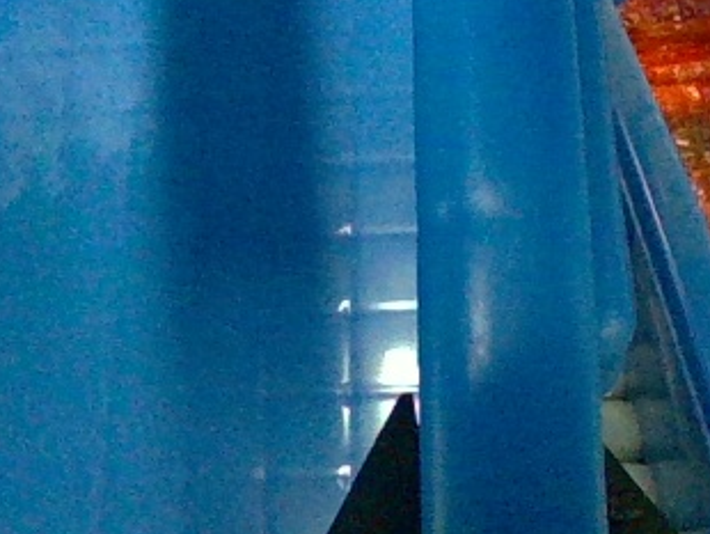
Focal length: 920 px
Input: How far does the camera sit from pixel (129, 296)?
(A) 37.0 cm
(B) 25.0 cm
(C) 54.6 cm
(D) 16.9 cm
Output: (B) 25.0 cm
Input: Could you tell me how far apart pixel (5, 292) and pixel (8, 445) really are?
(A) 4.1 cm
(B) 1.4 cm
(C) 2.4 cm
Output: (A) 4.1 cm
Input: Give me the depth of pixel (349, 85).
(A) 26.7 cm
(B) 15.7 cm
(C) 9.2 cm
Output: (A) 26.7 cm
